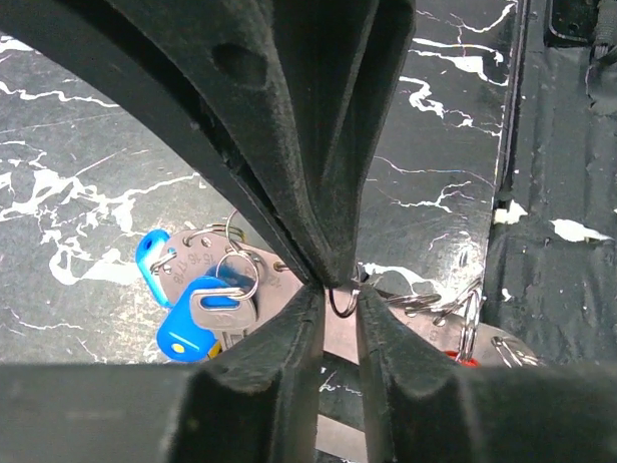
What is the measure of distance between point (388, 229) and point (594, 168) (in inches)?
4.93

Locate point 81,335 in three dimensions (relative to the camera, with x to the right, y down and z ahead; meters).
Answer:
(-0.107, 0.049, 0.214)

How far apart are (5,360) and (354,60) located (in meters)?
0.215

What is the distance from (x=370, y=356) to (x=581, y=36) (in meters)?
0.284

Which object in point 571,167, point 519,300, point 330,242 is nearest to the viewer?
point 330,242

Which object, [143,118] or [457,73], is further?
[457,73]

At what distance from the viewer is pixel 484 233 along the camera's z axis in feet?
0.714

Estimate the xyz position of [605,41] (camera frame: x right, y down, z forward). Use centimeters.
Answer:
(18.1, -11.6, 24.8)

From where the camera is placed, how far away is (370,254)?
0.715 ft

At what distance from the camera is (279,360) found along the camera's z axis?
0.263 feet

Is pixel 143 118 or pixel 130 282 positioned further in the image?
pixel 130 282

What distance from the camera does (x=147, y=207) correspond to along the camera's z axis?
24.0 cm

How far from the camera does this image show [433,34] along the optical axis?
0.276m

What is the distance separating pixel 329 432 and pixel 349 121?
0.449 feet

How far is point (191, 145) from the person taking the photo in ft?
0.294

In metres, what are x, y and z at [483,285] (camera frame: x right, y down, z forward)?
(0.088, 0.027, 0.210)

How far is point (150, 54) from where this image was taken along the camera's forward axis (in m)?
0.073

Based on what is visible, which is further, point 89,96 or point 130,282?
point 89,96

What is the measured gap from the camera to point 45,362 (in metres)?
0.210

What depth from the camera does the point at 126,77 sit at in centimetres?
7.6

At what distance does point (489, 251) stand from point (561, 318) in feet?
0.154

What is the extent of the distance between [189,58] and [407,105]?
207mm

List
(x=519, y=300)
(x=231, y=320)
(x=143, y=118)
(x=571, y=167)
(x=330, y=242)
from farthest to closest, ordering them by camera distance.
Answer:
(x=571, y=167), (x=519, y=300), (x=231, y=320), (x=330, y=242), (x=143, y=118)
